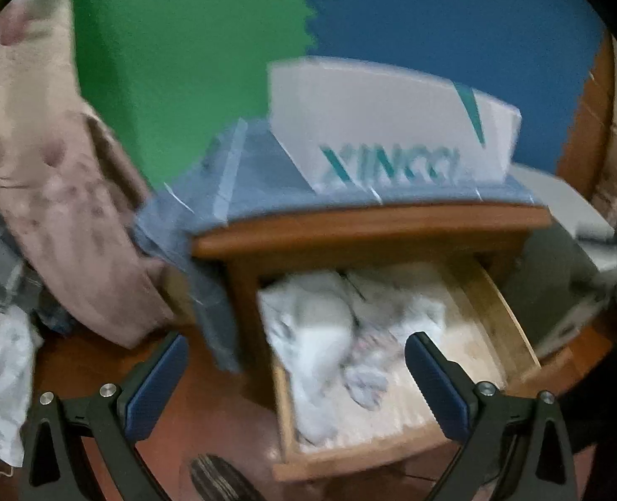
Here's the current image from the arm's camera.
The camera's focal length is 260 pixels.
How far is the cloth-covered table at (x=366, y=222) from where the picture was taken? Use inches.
about 8.2 inches

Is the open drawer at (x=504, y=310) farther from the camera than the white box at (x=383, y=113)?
yes

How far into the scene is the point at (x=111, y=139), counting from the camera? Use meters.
about 0.466 meters

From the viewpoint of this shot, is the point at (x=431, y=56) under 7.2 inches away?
no

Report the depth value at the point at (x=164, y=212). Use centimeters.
about 46.6 centimeters

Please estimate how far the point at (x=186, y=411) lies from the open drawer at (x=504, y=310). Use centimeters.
about 67.1 centimeters

